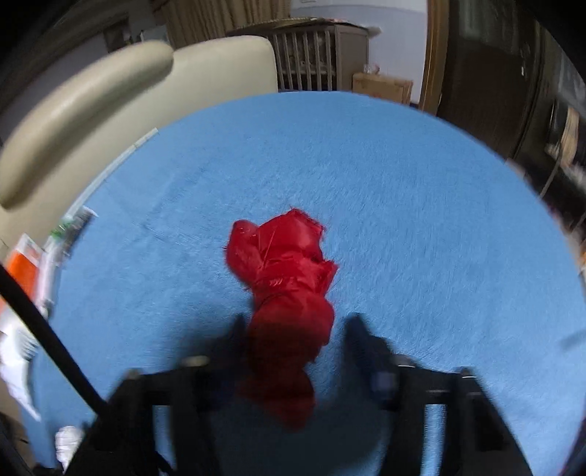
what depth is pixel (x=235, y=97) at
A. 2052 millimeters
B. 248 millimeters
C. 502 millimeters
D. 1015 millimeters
C
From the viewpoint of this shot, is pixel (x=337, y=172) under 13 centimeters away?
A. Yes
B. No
B
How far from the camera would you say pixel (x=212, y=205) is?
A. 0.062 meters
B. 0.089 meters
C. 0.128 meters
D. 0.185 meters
D
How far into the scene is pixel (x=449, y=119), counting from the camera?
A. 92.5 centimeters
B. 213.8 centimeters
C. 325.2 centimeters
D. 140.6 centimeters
D
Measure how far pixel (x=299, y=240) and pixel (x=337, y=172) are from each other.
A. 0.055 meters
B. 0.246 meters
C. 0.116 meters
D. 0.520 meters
C
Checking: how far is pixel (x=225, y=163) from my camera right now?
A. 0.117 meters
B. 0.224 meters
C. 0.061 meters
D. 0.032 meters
B
